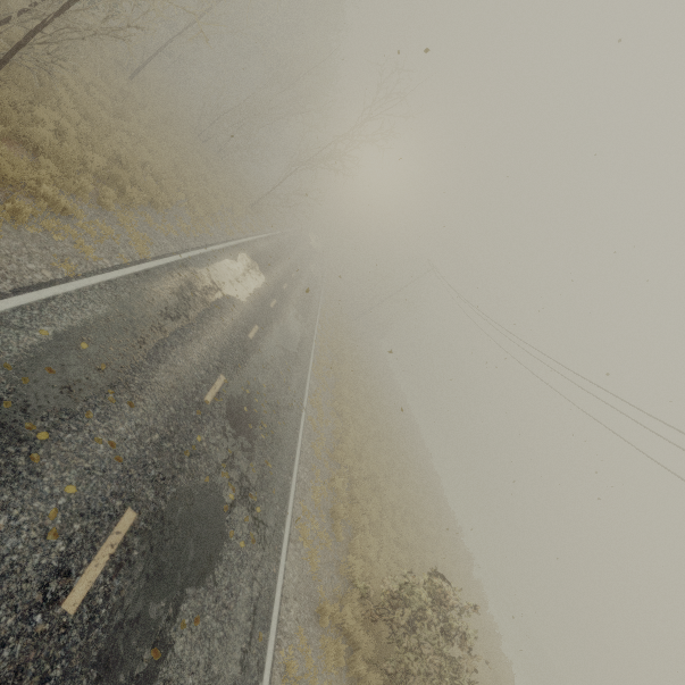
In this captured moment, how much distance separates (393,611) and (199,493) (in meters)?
6.57

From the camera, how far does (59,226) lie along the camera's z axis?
8187 mm

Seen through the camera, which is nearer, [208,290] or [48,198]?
[48,198]

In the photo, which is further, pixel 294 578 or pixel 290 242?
pixel 290 242

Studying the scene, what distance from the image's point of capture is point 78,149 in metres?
10.8

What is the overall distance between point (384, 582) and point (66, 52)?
1677cm

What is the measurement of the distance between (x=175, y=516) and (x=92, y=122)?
44.9 ft

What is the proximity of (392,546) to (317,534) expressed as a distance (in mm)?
5953

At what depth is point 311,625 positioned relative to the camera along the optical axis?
7994 millimetres

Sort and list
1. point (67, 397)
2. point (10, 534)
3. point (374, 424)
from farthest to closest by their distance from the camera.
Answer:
point (374, 424) → point (67, 397) → point (10, 534)

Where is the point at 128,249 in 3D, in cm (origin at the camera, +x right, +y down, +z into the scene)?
(-601, -261, 1018)

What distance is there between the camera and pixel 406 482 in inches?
849

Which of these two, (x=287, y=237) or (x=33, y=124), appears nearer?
(x=33, y=124)

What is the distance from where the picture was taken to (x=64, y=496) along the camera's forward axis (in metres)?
4.76

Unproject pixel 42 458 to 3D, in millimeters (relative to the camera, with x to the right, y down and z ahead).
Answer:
(-4042, 1564, 4807)

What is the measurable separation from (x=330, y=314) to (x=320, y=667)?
96.6ft

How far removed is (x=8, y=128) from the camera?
805 centimetres

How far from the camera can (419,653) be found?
8668 millimetres

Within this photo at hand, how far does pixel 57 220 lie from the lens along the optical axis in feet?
26.9

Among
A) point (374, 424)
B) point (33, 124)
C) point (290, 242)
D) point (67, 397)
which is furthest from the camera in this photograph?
point (290, 242)

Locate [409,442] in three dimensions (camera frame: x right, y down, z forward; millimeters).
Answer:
(5983, 9002, 32561)
